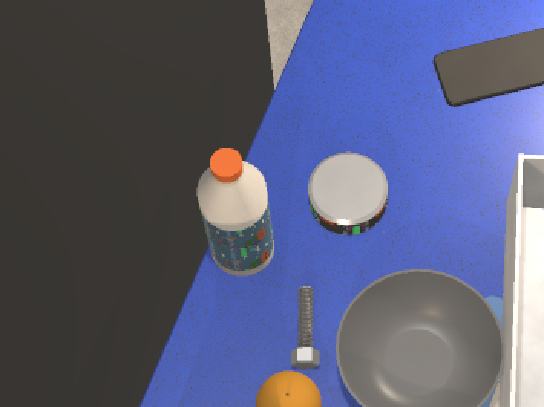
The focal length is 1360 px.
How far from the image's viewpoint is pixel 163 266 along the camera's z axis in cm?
190.4

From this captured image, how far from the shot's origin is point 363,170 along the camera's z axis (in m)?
1.451

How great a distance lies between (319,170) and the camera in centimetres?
145.4

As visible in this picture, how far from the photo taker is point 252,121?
2142 mm

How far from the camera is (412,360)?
1.392 m

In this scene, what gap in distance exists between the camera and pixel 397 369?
1.389 metres

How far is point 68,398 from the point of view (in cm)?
167.1
